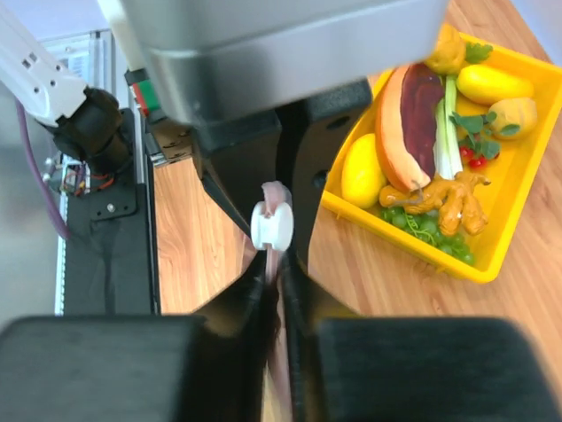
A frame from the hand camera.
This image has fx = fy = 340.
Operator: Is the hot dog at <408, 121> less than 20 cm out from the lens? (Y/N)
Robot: N.
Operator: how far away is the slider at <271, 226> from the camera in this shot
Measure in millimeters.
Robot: Around 112 mm.
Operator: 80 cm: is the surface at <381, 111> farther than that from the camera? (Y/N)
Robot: N.
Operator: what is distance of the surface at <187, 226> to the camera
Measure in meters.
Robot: Around 0.50 m.
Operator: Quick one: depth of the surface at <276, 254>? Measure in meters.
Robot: Around 0.12 m.
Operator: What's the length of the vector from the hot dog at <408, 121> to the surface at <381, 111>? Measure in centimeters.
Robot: Around 4 cm.
